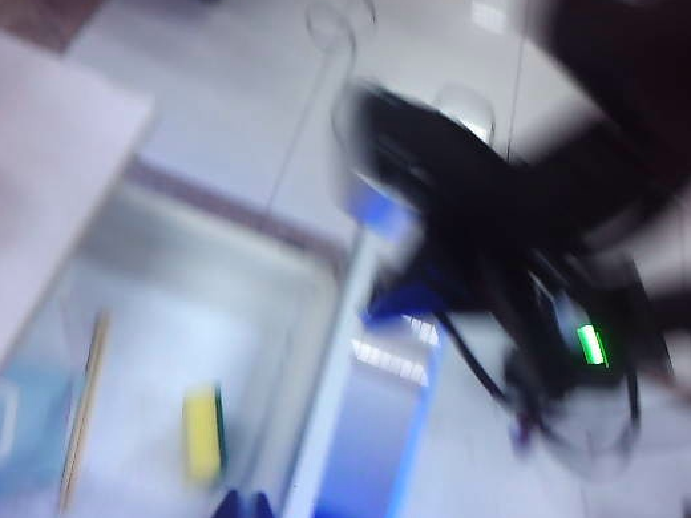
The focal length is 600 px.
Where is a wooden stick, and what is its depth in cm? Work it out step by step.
Position in the image: (102, 322)
Edges: (62, 513), (104, 313)
Size in pixels = sqrt((104 - 62)^2 + (513 - 313)^2) = 204 px
True size ≈ 18.9 cm
Depth = focal length * true size / size in pixels = 600 * 18.9 / 204 = 55.6 cm
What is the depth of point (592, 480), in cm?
50.1
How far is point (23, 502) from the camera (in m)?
0.52
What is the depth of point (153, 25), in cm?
162.4
